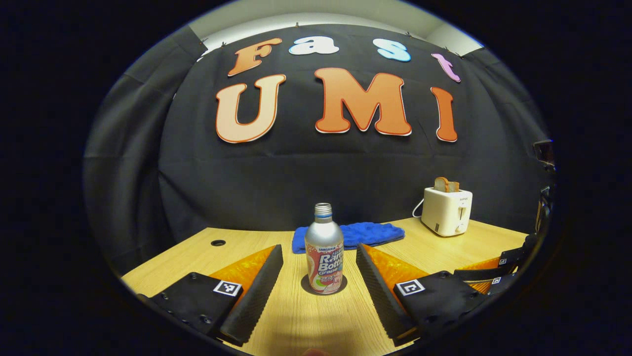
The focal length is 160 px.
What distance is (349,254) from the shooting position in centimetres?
35.3

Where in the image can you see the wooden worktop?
(316,321)

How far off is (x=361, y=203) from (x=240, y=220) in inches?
17.35

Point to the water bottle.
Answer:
(324, 249)

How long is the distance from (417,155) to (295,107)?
1.574ft

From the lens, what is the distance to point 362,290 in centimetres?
21.1

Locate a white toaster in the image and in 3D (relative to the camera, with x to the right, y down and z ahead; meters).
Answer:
(447, 210), at (0.398, 0.103, 0.349)

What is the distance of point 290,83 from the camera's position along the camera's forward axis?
472 millimetres

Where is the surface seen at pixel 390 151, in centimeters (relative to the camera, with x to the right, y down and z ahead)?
(25.9, -11.5, 49.4)

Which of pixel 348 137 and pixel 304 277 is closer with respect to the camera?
pixel 304 277

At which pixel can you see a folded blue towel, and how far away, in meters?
(368, 233), 0.433 meters

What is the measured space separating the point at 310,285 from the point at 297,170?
0.371 m

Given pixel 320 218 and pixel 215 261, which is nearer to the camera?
pixel 320 218

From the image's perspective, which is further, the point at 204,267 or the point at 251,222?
the point at 251,222

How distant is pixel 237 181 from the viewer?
0.490 m

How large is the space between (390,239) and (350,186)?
23.4 cm

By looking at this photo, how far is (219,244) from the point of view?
389mm

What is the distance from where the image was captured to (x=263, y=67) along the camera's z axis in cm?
48.4

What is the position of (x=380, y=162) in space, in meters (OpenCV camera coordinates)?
(0.221, -0.070, 0.502)

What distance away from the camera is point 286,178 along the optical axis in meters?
0.502

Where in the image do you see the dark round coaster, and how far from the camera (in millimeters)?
(307, 286), 243 millimeters

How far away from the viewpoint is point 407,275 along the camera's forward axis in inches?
3.02
